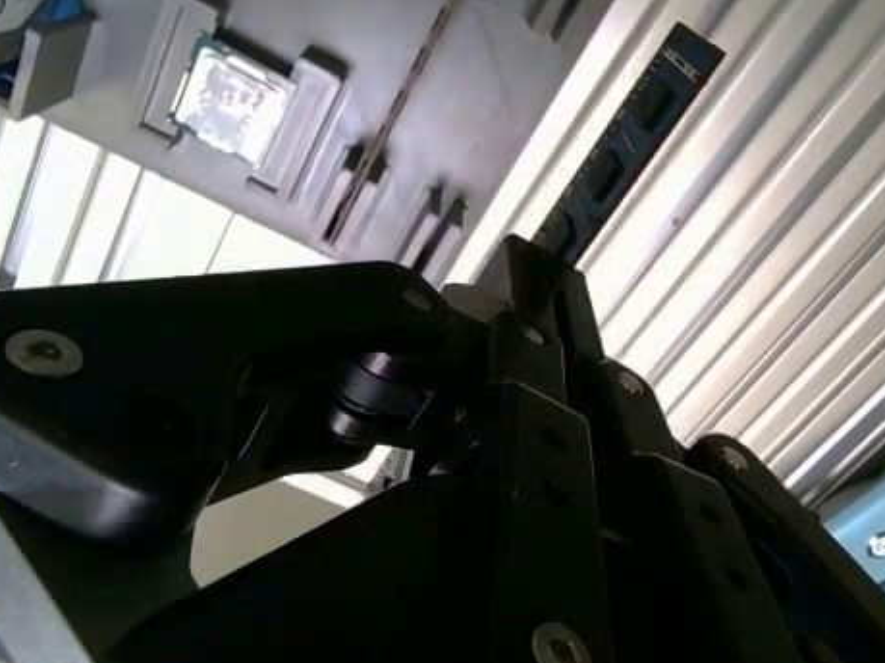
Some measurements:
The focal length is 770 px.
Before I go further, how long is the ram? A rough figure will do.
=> ~5 cm.
